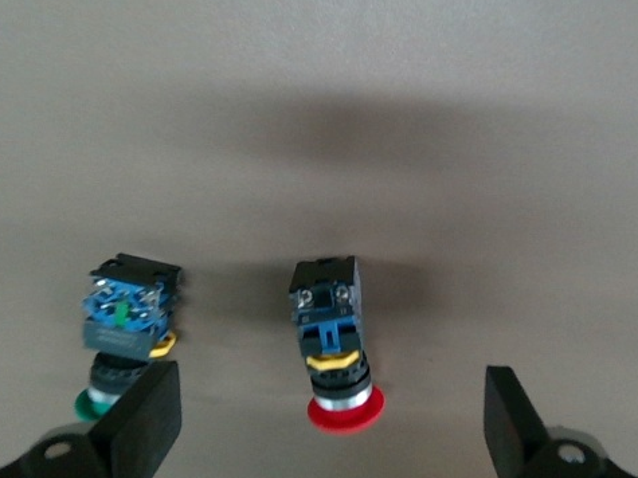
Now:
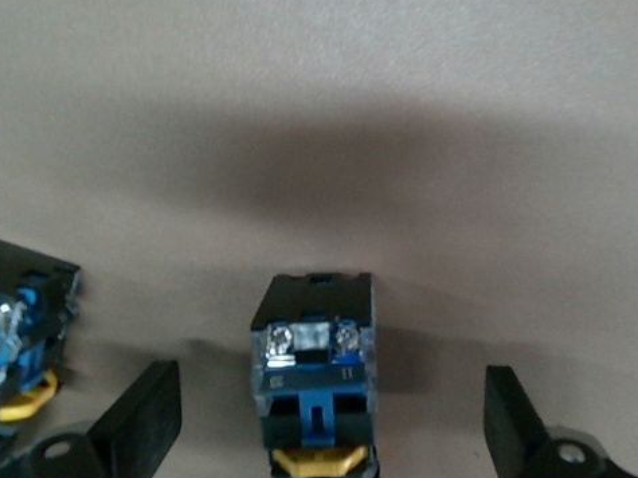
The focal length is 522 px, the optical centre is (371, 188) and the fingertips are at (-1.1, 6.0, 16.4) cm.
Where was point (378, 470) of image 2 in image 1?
[368, 366]
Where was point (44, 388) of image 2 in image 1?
[170, 340]
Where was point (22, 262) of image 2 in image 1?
[151, 267]
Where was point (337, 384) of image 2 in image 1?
[339, 317]
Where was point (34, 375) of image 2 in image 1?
[164, 332]
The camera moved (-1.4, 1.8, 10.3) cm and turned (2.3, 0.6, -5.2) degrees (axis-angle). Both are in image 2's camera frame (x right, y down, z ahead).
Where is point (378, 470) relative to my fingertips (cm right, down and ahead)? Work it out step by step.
Match in image 1: (368, 366)
Lens distortion: small
With the camera's turn undone = (368, 366) rotated by (-2.3, -0.6, 5.2) degrees = (345, 388)
Shift in y = 388 - 470 = -82 px
Pixels from centre = 388 - 188 = 200 px
Depth = (focal length · move down - pixels from centre · move ahead) / shift = (522 · 1.8 - 200 · 10.3) / (-82) = (939.6 - 2060) / (-82) = -1120.4 / (-82) = 13.7 cm
Right of the camera = (x - centre x) · depth / focal length = (378 - 371) · 13.7 / 522 = 0.2 cm
Down from the camera = (y - centre y) · depth / focal length = (470 - 188) · 13.7 / 522 = 7.4 cm
From the fingertips = (right, down, depth) - fingertips = (0.2, 7.4, 13.7) - (-1.1, 6.0, 16.4) = (1.3, 1.4, -2.7) cm
Is that point where the fingertips would close? maybe
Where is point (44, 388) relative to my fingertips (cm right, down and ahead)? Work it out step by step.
Match in image 1: (170, 340)
Lens distortion: small
With the camera's turn undone = (170, 340) rotated by (-2.3, -0.6, 5.2) degrees = (147, 344)
Shift in x = 147 - 44 = 103 px
Pixels from centre = 147 - 371 = -224 px
Depth = (focal length · move right - pixels from centre · move ahead) / shift = (522 · (-1.4) - (-224) · 10.3) / 103 = (-730.8 - (-2307.2)) / 103 = 1576.4 / 103 = 15.3 cm
Right of the camera ≈ -9.7 cm
Down from the camera ≈ 6.0 cm
From the fingertips = (right, down, depth) - fingertips = (-9.7, 6.0, 15.3) - (-1.1, 6.0, 16.4) = (-8.6, 0.0, -1.1) cm
Is that point where the fingertips would close? no
